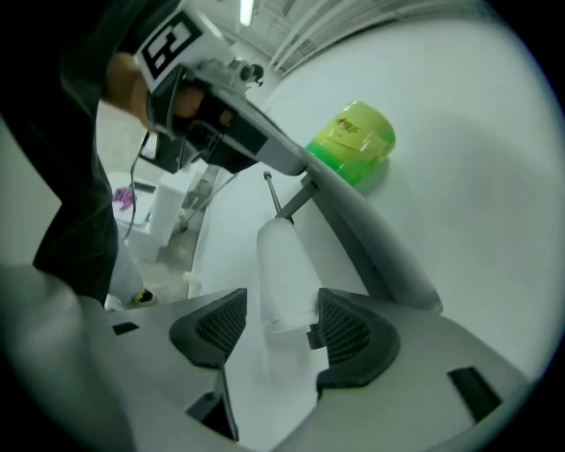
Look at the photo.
[INFO] point x=311, y=129 to point x=357, y=290 dist (mm): 448
[INFO] range to point x=311, y=129 (mm): 371
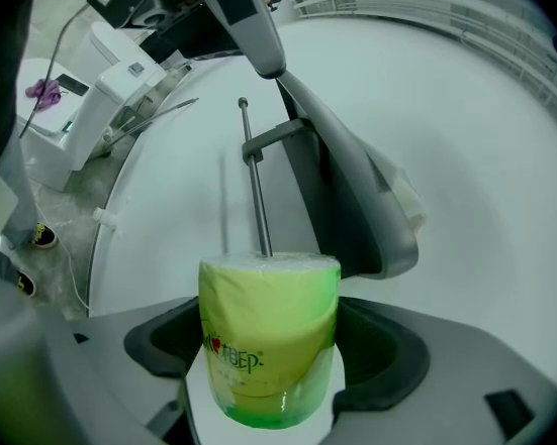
[INFO] point x=228, y=92 to point x=184, y=237 dist (mm): 586
[INFO] range to point x=334, y=146 (mm): 101
